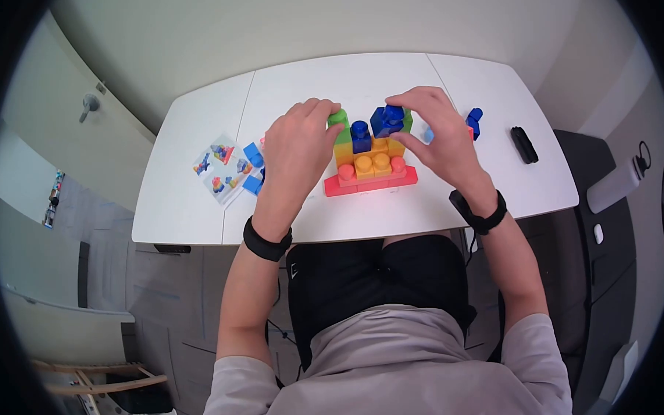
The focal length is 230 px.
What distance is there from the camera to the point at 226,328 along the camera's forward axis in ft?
0.973

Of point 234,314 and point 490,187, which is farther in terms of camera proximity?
point 234,314

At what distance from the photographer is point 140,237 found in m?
0.523

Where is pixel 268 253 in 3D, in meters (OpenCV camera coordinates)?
(-0.083, 0.060, 0.282)

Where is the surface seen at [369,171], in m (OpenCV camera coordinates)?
(0.066, -0.064, 0.394)

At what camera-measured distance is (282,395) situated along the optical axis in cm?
21.2

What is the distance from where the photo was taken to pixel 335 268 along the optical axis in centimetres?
52.4

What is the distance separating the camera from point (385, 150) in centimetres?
37.8

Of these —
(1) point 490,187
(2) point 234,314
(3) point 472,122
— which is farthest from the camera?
(3) point 472,122

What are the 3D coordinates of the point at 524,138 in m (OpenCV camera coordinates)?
(0.538, -0.188, 0.436)

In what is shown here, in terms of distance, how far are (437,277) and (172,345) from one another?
165.7 centimetres

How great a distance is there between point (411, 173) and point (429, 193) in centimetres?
6.4

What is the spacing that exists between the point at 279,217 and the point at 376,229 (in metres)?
0.250

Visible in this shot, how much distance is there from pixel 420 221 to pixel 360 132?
0.241m

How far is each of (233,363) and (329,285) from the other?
0.292 meters

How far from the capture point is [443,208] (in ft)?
1.513

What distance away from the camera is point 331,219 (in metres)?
0.461

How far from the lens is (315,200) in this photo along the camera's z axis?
46.5cm

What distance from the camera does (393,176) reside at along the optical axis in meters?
0.409

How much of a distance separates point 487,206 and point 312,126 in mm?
251

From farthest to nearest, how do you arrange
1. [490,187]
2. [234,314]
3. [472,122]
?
[472,122] → [234,314] → [490,187]

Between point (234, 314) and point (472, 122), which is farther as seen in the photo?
point (472, 122)
